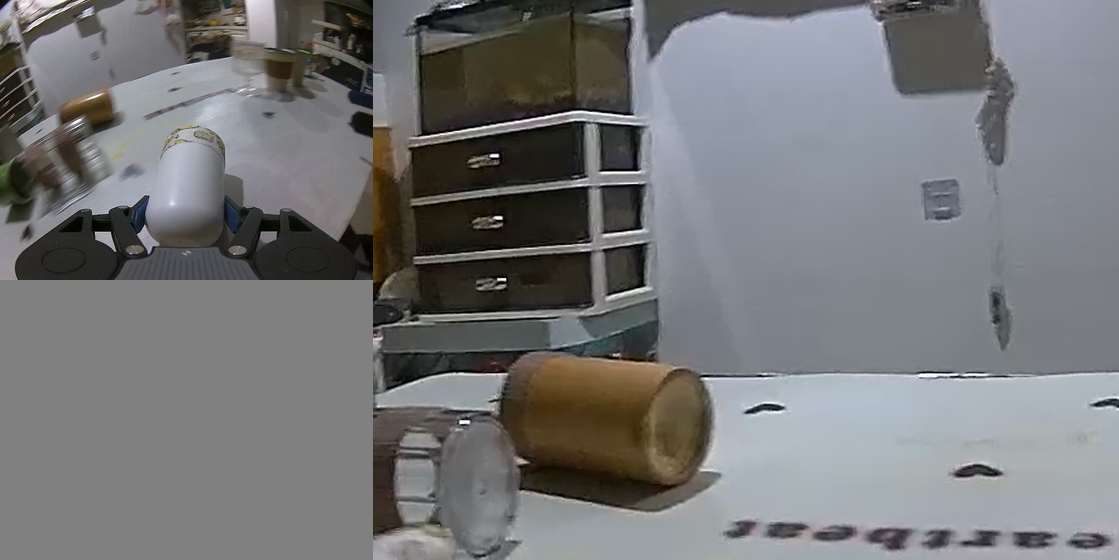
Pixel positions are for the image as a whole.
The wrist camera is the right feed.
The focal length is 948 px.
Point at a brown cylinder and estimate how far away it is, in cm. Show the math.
Pixel: (608, 420)
Endpoints: (595, 479), (616, 359)
Apparent size = sqrt((616 - 595)**2 + (479 - 359)**2) = 122 px
Physical size ~ 7.2 cm
Depth = focal length * physical size / apparent size = 948 * 7.2 / 122 = 55.9 cm
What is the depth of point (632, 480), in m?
0.552
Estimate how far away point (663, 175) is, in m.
1.466
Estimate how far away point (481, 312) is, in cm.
129.4
